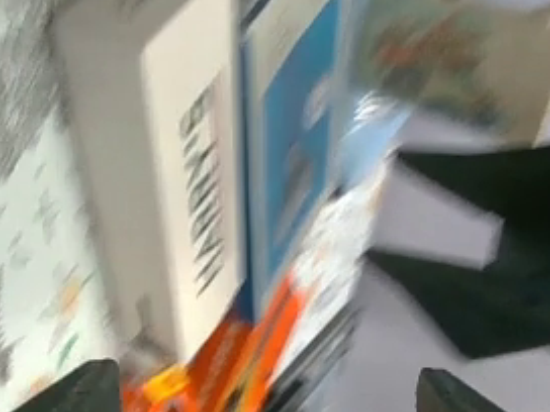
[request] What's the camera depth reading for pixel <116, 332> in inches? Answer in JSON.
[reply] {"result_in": 13.7}
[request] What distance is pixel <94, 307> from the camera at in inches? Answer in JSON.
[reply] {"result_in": 12.7}
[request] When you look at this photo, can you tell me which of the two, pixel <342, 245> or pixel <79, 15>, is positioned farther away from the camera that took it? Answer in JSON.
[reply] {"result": "pixel <342, 245>"}
